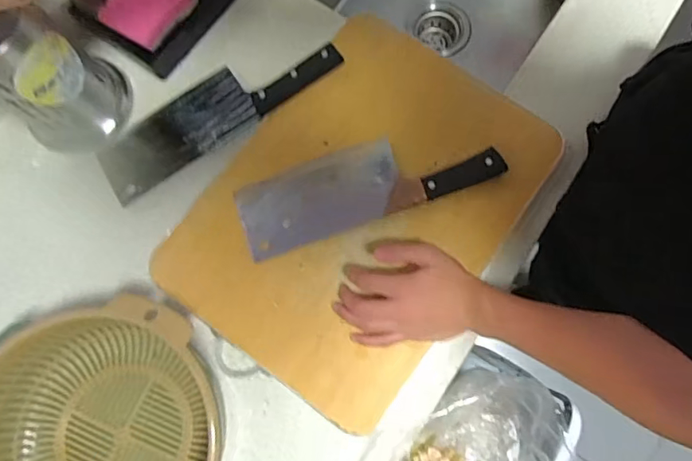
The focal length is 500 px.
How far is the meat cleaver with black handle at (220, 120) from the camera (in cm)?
56.2
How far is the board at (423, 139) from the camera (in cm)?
54.0
